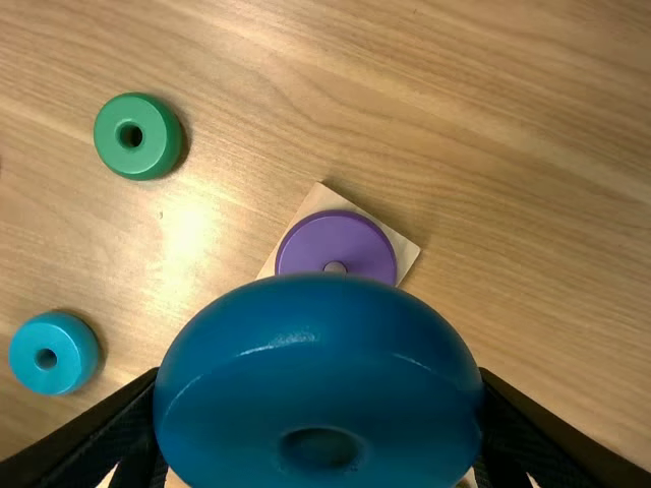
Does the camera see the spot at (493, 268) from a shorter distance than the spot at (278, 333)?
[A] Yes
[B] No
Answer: [B] No
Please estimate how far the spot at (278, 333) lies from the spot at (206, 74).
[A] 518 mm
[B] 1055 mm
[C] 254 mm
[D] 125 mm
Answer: [C] 254 mm
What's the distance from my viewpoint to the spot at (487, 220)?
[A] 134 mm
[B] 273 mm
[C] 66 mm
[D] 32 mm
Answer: [B] 273 mm
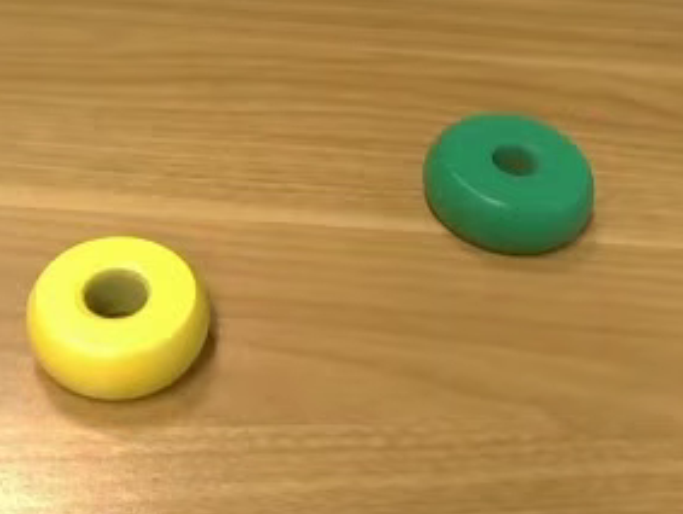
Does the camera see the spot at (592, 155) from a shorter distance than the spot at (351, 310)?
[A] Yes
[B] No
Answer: [B] No
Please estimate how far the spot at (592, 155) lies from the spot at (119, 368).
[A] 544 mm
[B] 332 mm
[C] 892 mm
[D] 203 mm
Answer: [D] 203 mm
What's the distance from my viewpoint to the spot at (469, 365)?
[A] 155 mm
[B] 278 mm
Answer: [B] 278 mm
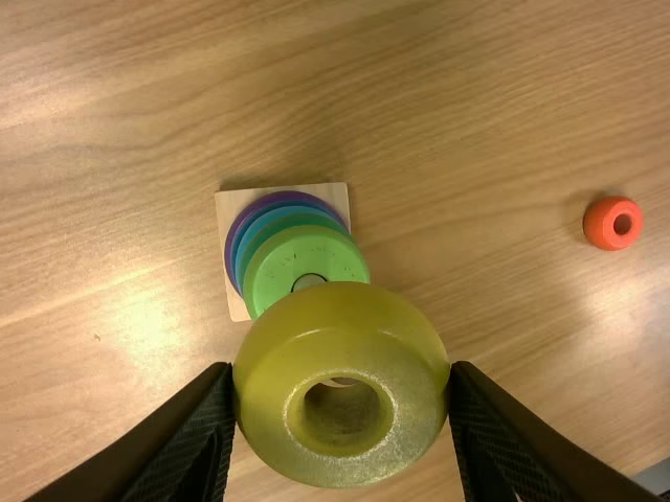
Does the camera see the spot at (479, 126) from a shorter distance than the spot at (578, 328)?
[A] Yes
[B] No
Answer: [A] Yes
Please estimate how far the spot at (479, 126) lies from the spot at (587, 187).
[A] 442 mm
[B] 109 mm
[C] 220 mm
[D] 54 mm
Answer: [B] 109 mm
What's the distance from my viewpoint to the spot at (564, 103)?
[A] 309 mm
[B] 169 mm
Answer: [A] 309 mm
